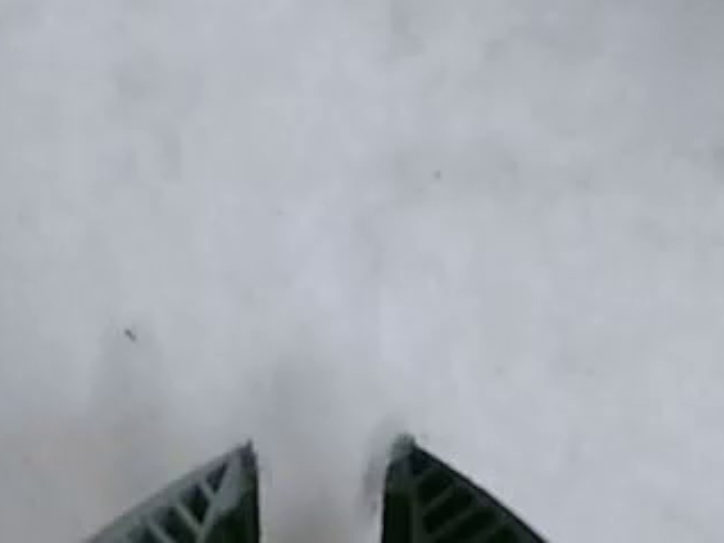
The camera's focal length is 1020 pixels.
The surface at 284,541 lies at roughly 141 mm from the camera.
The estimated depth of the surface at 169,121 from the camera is 153 mm.
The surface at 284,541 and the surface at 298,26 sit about 75 mm from each other.
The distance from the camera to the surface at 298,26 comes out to 154 mm.
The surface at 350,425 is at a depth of 143 mm.
